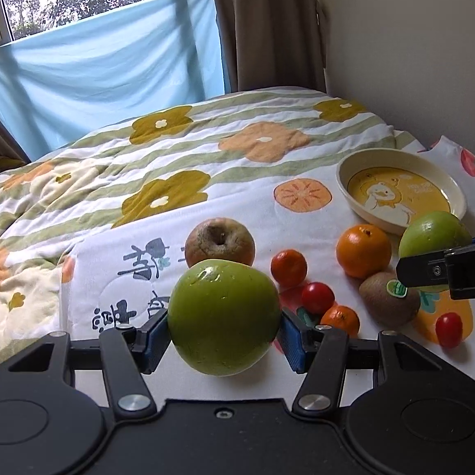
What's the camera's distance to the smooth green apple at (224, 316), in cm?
12.0 centimeters
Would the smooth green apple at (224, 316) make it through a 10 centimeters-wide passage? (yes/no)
Yes
